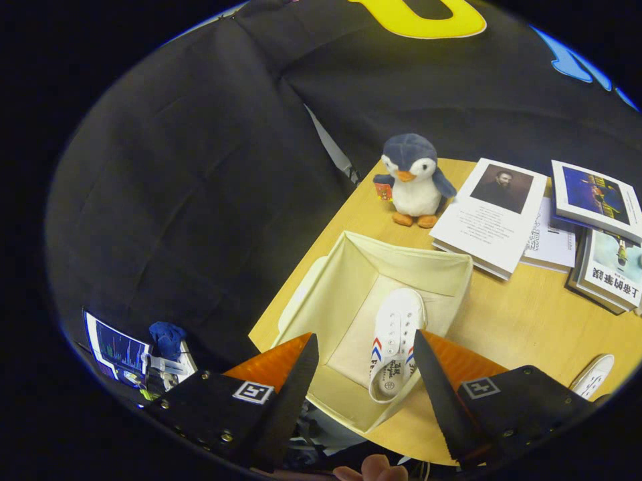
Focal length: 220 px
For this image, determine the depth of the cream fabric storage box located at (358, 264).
around 36.9 cm
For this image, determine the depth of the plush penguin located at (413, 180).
around 34.8 cm
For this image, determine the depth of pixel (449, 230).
around 33.3 cm
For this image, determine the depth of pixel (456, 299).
around 18.4 cm
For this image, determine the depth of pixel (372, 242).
around 30.2 cm
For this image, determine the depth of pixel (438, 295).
around 33.1 cm
